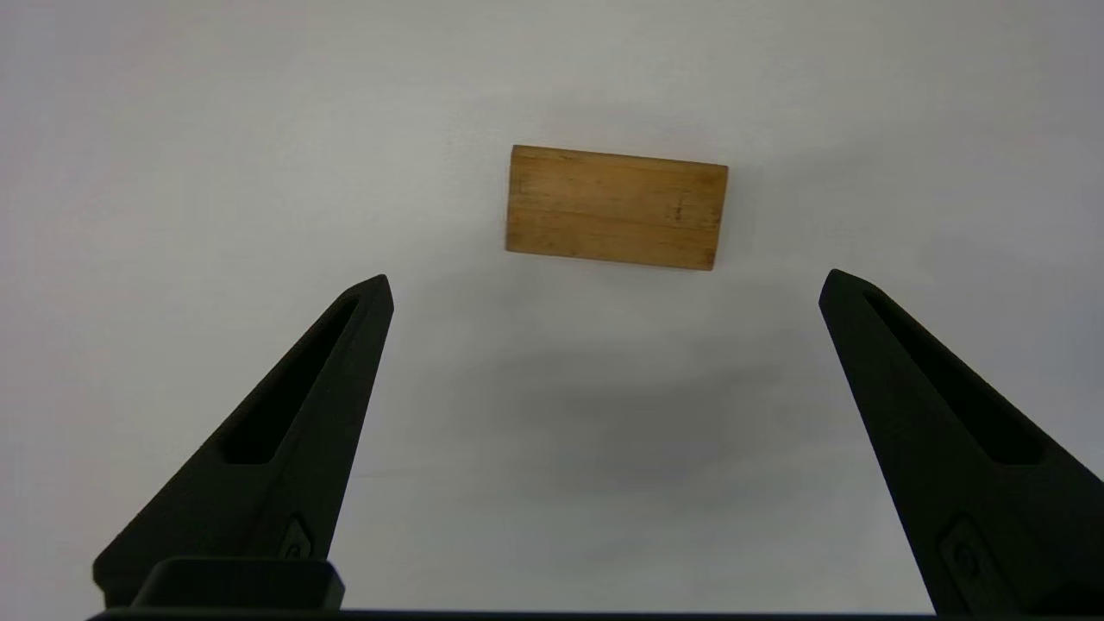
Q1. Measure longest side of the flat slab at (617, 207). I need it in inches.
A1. It's 2.6 inches long.

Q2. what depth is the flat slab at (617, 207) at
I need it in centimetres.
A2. It's about 17.4 centimetres away.

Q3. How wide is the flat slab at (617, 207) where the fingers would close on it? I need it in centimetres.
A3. 3.3 centimetres or so.

